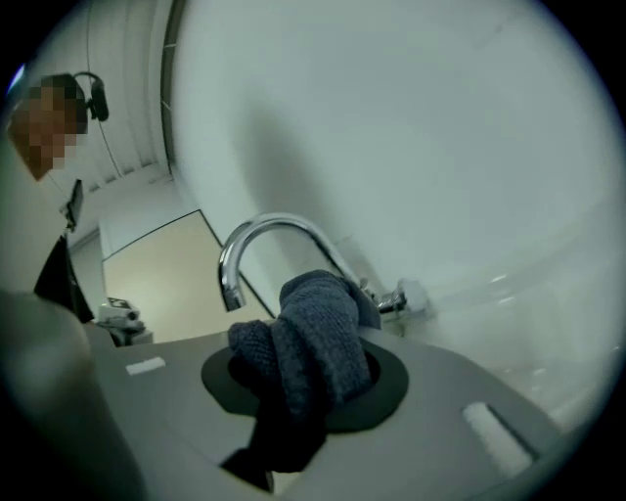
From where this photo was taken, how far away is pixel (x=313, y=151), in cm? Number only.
21.5
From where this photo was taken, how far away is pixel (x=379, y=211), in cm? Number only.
19.3
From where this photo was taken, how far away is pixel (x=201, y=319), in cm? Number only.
69.3
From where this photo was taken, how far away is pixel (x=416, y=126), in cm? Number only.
11.3
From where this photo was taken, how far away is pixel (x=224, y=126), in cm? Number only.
34.1
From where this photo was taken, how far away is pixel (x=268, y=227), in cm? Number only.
17.3
